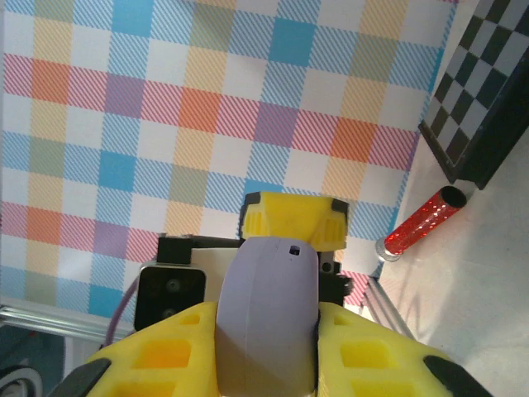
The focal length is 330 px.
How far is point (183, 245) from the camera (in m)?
0.21
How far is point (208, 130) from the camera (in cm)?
73.5
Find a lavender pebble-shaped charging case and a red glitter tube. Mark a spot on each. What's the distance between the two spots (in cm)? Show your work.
Lavender pebble-shaped charging case: at (265, 298), depth: about 8.3 cm
Red glitter tube: at (417, 223), depth: about 52.3 cm
Difference in the image plane: about 25.3 cm
Depth difference = 52.3 - 8.3 = 44.0 cm
Total distance = sqrt(difference in the image plane^2 + depth difference^2) = sqrt(25.3^2 + 44.0^2) = 50.8 cm
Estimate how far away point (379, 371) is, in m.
0.06
